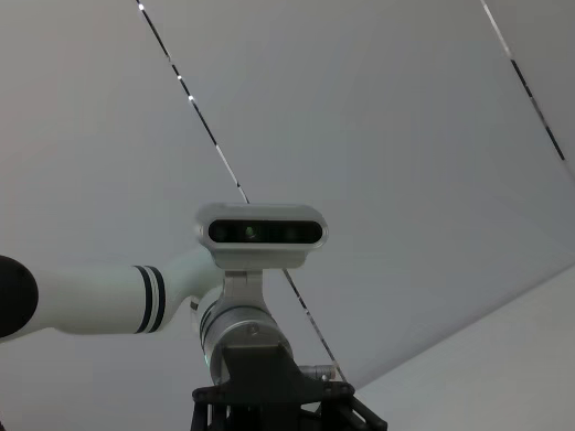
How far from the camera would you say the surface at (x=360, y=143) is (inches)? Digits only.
35.5

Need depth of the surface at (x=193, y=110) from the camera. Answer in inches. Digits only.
34.3

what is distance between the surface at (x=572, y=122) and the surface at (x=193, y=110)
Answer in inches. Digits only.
19.1

